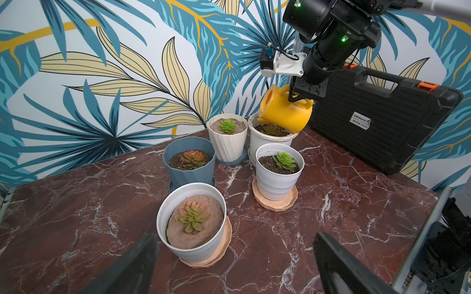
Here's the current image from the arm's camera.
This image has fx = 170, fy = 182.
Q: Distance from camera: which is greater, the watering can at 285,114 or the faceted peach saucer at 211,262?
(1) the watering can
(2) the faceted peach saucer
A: 1
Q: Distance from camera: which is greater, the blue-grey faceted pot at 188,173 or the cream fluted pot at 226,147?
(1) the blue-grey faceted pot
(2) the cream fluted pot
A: 2
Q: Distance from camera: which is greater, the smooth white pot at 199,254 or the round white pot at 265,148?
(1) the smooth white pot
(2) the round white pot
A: 2
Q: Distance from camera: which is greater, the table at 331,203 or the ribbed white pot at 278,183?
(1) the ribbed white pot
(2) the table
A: 2
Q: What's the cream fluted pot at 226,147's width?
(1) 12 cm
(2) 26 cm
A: 1
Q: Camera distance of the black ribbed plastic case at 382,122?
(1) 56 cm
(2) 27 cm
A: 1
